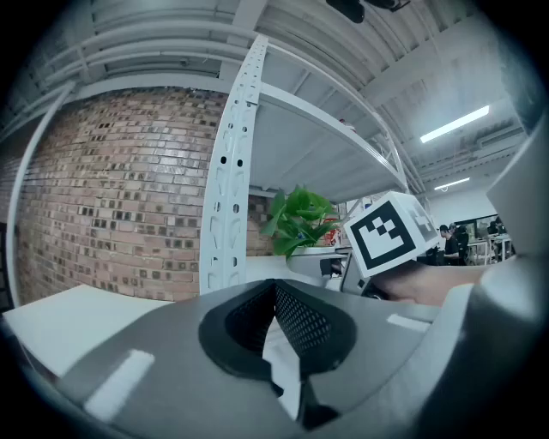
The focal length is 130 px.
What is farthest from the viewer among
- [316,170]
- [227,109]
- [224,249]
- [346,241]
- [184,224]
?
[346,241]

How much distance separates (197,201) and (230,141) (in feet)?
2.13

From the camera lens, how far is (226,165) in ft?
0.48

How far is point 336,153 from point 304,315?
482 millimetres

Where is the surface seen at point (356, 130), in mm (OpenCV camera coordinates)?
(578, -619, 725)

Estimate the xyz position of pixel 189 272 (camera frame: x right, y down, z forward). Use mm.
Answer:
(-466, 297, 600)

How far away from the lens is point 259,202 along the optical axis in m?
0.84

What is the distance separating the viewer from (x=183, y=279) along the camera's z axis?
1.902 ft

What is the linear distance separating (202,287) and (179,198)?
2.352 feet

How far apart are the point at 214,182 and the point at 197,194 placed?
2.187ft

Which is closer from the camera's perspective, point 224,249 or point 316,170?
point 224,249

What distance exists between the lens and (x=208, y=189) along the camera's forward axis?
0.448 feet

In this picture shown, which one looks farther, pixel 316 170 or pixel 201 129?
pixel 201 129

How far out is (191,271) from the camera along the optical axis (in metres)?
0.61

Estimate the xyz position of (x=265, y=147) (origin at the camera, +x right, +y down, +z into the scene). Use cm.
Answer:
(-3.1, -23.7, 40.1)

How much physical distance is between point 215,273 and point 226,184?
10.0 centimetres

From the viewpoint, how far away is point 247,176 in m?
0.16

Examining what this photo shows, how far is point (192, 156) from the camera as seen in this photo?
0.69 m

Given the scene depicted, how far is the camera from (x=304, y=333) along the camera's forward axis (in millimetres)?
66

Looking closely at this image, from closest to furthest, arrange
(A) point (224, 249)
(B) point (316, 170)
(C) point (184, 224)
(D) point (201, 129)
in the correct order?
1. (A) point (224, 249)
2. (B) point (316, 170)
3. (C) point (184, 224)
4. (D) point (201, 129)

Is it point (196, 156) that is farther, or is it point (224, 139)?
point (196, 156)

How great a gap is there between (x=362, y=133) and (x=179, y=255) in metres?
1.42

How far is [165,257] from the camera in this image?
55.7 centimetres
